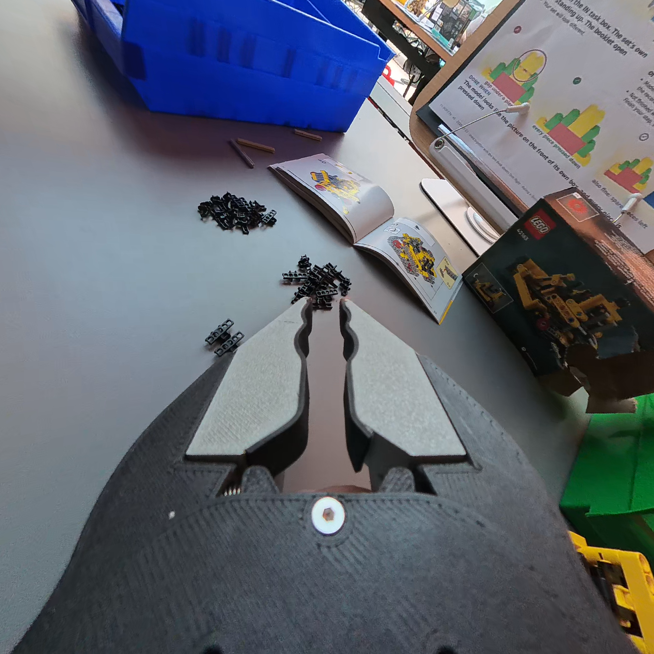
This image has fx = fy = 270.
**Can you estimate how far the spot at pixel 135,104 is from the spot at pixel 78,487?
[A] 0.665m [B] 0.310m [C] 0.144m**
B

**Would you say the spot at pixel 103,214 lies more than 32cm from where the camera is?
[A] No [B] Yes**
A

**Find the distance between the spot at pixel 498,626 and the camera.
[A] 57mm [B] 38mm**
B

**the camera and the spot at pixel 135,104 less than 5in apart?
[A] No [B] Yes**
A

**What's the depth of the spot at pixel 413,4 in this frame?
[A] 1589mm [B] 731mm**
A

